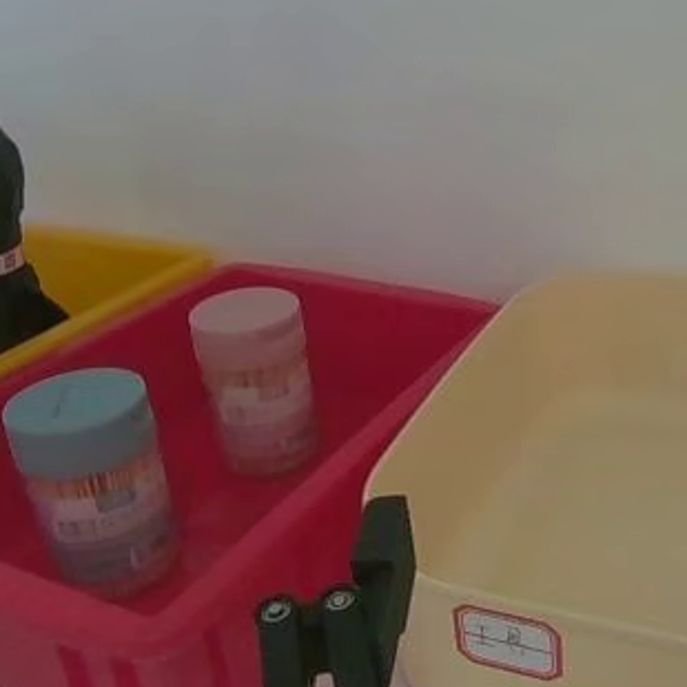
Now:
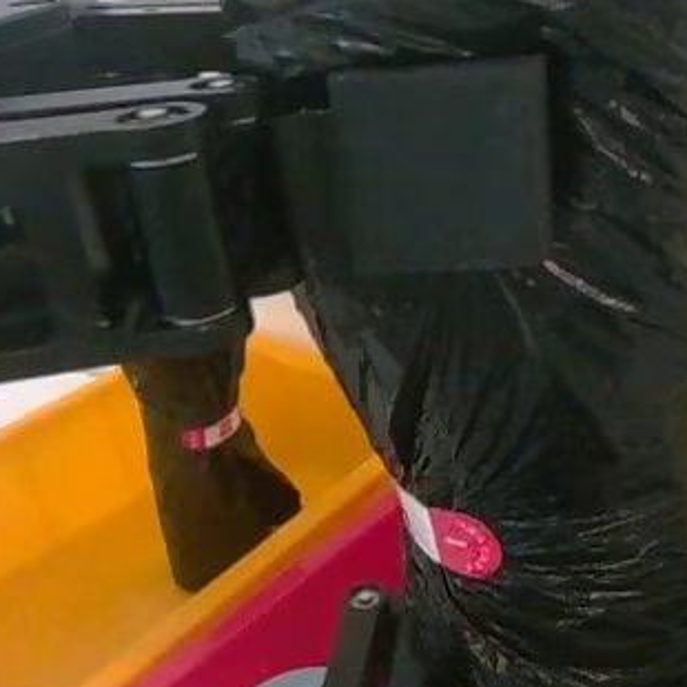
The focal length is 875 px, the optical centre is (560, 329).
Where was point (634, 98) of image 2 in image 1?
moved
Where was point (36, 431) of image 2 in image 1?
out of view
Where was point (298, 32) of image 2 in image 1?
moved
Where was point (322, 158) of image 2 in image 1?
moved
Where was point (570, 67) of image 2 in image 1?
moved
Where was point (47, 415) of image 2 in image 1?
out of view
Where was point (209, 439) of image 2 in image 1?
out of view
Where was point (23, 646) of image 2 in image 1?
out of view
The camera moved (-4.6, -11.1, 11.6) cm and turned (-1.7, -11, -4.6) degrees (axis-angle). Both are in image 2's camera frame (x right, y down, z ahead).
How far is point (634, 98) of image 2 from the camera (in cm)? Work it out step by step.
Same point in image 1: it moved, so can't triangulate
Estimated depth ≈ 8.3 cm
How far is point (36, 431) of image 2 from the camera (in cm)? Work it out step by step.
Same point in image 1: out of view, so can't triangulate
Estimated depth ≈ 41.9 cm
